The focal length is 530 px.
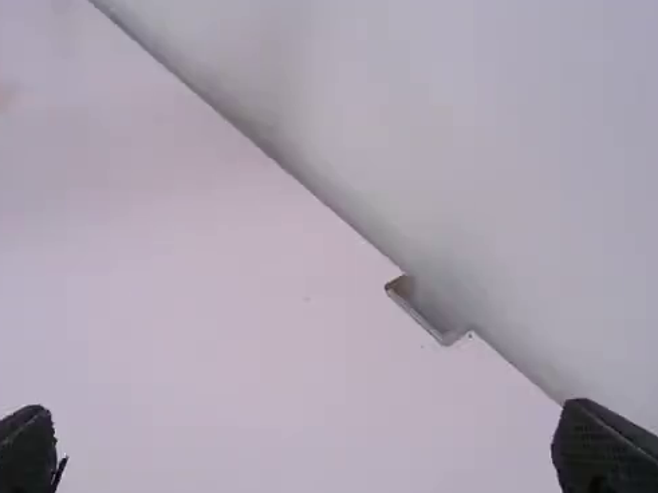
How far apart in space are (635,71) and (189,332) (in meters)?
0.30

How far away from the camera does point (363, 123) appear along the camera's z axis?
0.43m

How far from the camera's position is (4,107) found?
45.7cm

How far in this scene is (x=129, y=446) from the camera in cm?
26.6

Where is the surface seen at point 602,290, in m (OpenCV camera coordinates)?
(0.171, 0.027, 0.336)

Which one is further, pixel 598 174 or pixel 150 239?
pixel 150 239

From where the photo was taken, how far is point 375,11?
15.59 inches

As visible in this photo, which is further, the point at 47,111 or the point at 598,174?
the point at 47,111

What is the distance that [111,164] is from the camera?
43.2cm

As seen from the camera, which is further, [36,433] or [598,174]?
[598,174]

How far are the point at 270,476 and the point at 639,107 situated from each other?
28.2 cm

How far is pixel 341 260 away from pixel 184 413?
0.570ft

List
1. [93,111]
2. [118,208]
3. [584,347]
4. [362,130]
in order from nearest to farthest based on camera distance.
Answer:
[584,347]
[118,208]
[362,130]
[93,111]

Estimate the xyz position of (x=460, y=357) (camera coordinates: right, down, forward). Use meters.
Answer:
(0.090, 0.076, 0.368)

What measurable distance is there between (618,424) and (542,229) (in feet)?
0.95

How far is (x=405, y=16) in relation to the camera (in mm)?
380

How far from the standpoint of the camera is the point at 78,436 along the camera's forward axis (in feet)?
0.86

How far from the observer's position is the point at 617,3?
0.29 m

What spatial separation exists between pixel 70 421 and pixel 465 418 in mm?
228

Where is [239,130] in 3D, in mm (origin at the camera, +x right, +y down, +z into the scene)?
(-90, -115, 518)

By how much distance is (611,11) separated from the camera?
0.952ft

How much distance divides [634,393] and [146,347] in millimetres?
306

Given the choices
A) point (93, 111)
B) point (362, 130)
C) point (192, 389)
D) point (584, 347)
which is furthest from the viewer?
point (93, 111)
